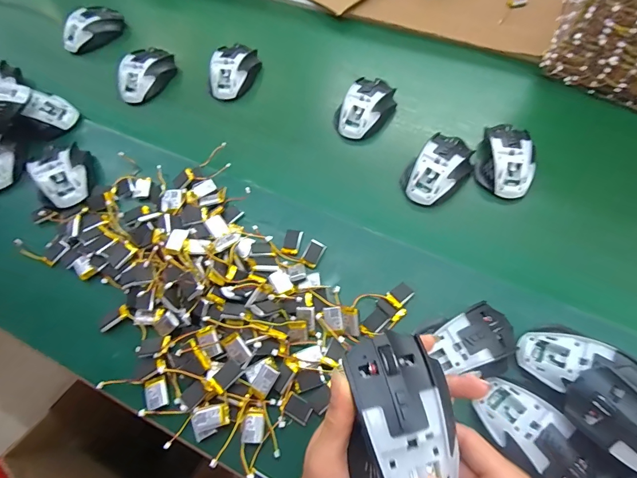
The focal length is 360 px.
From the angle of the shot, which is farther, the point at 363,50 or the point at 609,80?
the point at 363,50

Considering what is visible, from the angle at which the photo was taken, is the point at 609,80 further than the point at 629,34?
Yes

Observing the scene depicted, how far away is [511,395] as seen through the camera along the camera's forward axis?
0.34 meters

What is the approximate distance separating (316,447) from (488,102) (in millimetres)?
663

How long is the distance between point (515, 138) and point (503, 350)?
0.938 feet

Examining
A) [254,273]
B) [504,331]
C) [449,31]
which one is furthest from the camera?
[449,31]

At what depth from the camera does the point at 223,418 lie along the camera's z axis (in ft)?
1.21

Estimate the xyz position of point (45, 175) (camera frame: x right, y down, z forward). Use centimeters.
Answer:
(-36.8, -8.7, 52.3)

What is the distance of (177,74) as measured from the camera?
65.5 centimetres

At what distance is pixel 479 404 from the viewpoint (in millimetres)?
347

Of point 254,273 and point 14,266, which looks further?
point 14,266

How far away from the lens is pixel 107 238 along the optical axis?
497 mm

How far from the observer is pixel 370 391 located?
0.771 ft

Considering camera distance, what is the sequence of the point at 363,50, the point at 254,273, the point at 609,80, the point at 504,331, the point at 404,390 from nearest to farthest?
1. the point at 404,390
2. the point at 504,331
3. the point at 254,273
4. the point at 609,80
5. the point at 363,50

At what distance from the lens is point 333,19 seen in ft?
2.26

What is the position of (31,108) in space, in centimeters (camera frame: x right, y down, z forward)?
(-43.1, -19.8, 58.3)

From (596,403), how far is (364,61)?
2.217 feet

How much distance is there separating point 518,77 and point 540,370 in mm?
514

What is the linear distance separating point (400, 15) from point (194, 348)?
0.65 meters

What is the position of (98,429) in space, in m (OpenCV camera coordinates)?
(-0.446, 0.390, 0.777)

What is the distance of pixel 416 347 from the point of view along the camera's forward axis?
0.831ft

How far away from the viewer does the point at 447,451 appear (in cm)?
21.9

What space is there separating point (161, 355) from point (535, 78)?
71.4 cm
